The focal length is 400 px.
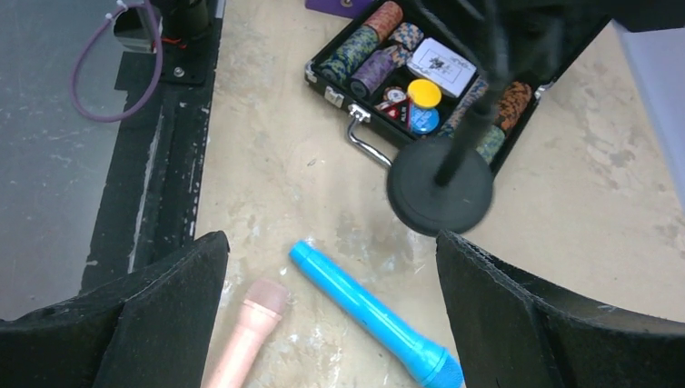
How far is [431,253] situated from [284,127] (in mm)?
260

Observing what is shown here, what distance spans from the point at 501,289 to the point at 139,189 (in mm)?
477

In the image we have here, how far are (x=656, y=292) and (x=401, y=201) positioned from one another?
0.411m

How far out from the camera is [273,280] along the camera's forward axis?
0.466 metres

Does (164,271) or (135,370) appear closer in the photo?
(135,370)

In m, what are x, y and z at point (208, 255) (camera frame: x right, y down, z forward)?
(-0.044, 0.020, 0.127)

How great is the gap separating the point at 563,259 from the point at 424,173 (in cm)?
27.4

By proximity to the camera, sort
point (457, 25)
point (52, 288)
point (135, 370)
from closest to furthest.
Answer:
point (135, 370)
point (457, 25)
point (52, 288)

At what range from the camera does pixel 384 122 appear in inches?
20.95

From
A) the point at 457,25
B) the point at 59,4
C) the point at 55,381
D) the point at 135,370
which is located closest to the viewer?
the point at 55,381

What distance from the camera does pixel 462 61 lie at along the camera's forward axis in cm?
60.5

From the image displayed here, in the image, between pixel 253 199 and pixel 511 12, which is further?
pixel 253 199

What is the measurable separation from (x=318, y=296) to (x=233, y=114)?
272 millimetres

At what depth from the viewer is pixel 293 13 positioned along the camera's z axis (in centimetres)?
63.1

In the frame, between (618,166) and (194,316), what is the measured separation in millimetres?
687

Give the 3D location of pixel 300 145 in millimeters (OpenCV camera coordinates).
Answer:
(-58, -66, 540)

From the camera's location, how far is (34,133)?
1.577 feet

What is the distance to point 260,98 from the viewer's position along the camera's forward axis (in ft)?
1.837

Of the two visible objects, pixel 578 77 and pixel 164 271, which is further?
pixel 578 77

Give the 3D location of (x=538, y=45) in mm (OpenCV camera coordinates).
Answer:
(103, -78, 207)

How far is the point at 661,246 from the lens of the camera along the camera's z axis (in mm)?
568

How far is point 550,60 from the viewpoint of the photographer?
220 millimetres

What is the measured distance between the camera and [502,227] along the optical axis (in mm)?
540
